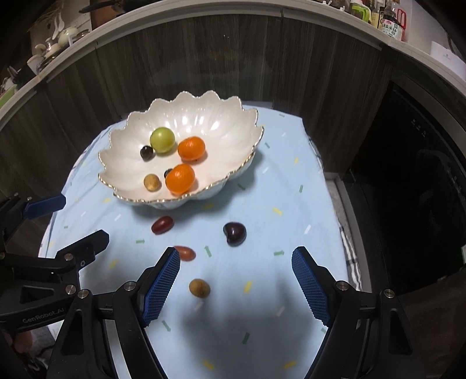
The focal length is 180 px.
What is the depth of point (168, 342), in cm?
15.3
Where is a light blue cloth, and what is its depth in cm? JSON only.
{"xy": [284, 205], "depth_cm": 25.7}
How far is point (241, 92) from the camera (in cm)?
51.4
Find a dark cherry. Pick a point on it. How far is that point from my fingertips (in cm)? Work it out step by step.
Where the fingertips would meet: at (237, 250), depth ~ 12.9 cm
Dark cherry: at (235, 231), depth ~ 21.8 cm
Ahead = object depth - fingertip depth = 21.8 - 12.9 = 8.9 cm
Right of the fingertips ~ -0.1 cm
Down from the fingertips ~ 0.0 cm
Straight-line distance = sqrt(ahead**2 + right**2 + down**2) = sqrt(8.9**2 + (-0.1)**2 + 0.0**2) = 8.9 cm
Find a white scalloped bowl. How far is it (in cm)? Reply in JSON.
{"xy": [230, 133], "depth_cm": 33.1}
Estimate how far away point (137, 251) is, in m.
0.221
